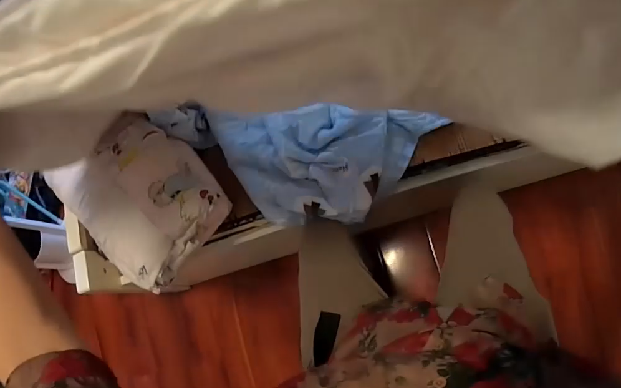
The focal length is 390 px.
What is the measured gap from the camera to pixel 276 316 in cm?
126.5

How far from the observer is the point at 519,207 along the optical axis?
1.018 m

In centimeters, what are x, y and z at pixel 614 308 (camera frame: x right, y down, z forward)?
(88.1, 29.6, 81.9)

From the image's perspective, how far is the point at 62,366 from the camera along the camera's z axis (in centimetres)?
22.1

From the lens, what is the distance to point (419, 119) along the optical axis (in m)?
0.708

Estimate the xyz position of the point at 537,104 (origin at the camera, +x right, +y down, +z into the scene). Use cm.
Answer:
(33.5, -14.8, 49.8)

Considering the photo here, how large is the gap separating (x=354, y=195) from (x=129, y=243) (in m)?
0.422

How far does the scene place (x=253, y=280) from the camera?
1.256 m

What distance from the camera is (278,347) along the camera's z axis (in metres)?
1.198

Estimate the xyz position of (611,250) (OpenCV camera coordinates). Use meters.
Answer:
(0.871, 0.127, 0.856)

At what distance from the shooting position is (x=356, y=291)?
589 mm

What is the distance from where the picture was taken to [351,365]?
1.129 ft

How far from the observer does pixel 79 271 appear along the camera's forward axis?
794mm
